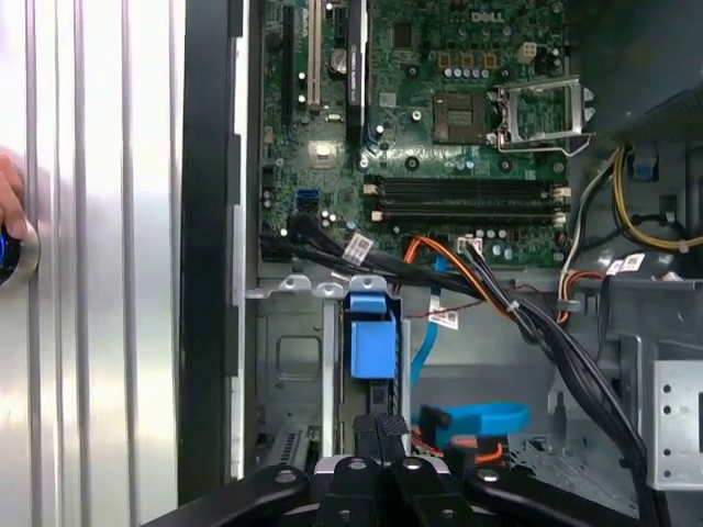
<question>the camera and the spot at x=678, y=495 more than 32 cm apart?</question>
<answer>No</answer>
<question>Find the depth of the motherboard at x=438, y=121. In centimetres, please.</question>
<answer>About 35.2 cm</answer>
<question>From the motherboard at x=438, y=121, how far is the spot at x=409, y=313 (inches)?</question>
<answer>About 6.3 in</answer>
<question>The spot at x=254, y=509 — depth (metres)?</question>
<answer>About 0.098 m</answer>
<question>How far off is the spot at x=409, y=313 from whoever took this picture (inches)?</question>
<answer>About 14.3 in</answer>
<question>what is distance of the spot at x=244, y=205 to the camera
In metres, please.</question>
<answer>About 0.197 m</answer>
